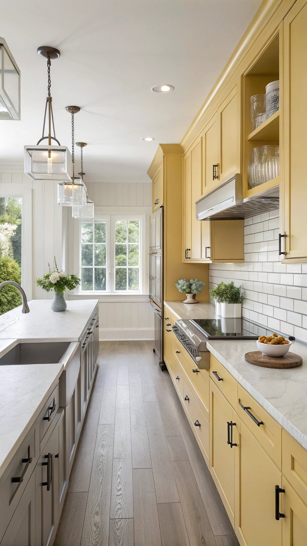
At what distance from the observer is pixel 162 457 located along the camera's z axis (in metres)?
2.56

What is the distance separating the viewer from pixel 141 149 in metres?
4.59

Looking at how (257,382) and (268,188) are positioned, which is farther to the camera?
(268,188)

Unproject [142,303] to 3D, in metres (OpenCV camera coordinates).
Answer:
(-0.19, 0.52, 6.14)

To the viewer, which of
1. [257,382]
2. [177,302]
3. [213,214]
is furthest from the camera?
[177,302]

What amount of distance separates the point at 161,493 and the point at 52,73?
294 centimetres

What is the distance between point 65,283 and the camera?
3.54 metres

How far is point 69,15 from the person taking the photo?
6.51ft

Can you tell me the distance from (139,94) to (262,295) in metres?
1.94

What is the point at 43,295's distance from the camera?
18.1 feet

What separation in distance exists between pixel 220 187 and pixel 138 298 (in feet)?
12.6

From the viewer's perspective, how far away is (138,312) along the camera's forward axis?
6.14m

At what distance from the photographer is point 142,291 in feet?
20.3

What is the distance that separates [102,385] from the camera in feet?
13.2

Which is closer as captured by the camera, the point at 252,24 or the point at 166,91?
the point at 252,24

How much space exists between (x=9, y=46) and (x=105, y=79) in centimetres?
71

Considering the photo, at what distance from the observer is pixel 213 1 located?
1893mm

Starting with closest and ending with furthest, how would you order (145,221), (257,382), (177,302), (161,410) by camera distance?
(257,382), (161,410), (177,302), (145,221)

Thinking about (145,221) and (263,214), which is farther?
(145,221)

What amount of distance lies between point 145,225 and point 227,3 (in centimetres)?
430

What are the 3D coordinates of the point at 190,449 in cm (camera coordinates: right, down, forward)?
(28, 131, 265)

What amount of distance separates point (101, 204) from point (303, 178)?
4.88m

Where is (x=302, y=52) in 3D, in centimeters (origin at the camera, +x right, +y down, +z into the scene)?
(62, -91, 148)
